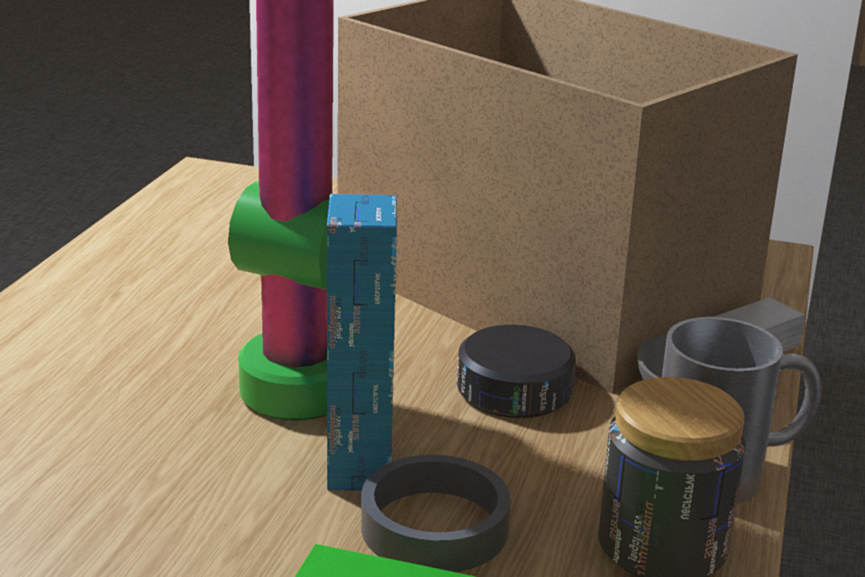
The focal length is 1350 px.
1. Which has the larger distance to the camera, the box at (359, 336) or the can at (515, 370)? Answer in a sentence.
That's the can.
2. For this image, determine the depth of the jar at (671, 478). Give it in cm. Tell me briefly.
Looks like 75.9 centimeters.
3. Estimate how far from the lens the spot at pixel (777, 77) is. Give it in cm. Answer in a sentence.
It's roughly 102.0 centimeters from the lens.
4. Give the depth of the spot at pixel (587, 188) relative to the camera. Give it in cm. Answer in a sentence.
It's about 95.5 centimeters away.
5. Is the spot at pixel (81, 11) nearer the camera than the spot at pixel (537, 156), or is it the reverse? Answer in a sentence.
The spot at pixel (537, 156) sits closer.
